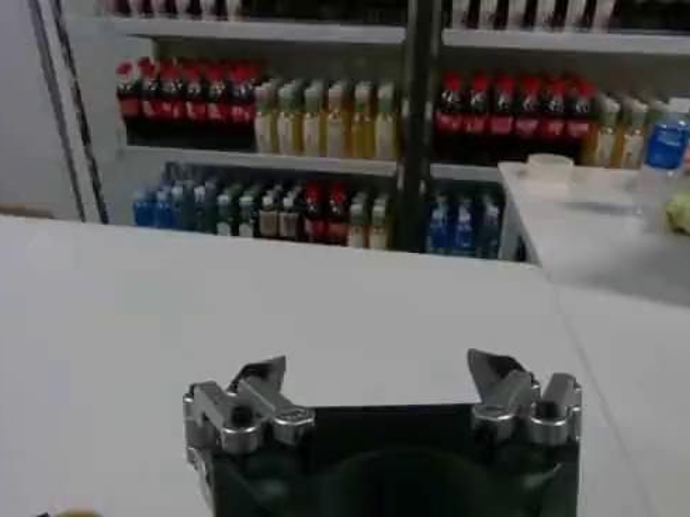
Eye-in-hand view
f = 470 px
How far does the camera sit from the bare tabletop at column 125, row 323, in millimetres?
about 504 millimetres
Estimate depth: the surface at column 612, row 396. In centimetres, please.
about 40.5 centimetres
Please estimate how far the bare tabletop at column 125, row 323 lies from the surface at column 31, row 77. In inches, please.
about 83.7 inches
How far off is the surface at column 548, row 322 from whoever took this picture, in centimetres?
about 51.3 centimetres
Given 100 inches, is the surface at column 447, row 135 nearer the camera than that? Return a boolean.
true
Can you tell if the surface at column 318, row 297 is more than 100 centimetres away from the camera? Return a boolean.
false
